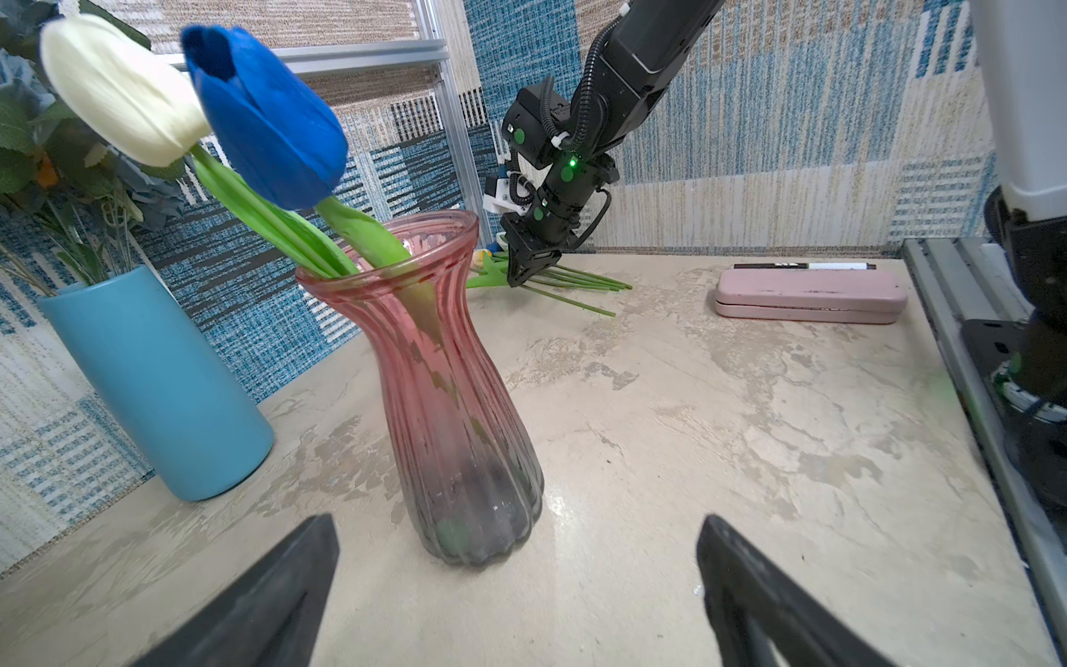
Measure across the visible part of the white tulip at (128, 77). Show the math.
Actual size ≈ 3.2 cm
Edges: (93, 128), (147, 50)
Size in pixels = √((147 − 93)² + (128 − 50)²) = 95 px
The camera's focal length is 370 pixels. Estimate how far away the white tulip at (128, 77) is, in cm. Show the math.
Depth = focal length × actual size ÷ size in pixels = 370 × 3.2 ÷ 95 = 12.5 cm
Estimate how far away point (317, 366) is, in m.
0.59
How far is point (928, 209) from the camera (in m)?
0.48
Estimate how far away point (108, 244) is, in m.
0.35
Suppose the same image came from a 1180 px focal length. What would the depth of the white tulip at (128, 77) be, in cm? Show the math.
Depth = focal length × actual size ÷ size in pixels = 1180 × 3.2 ÷ 95 = 39.7 cm
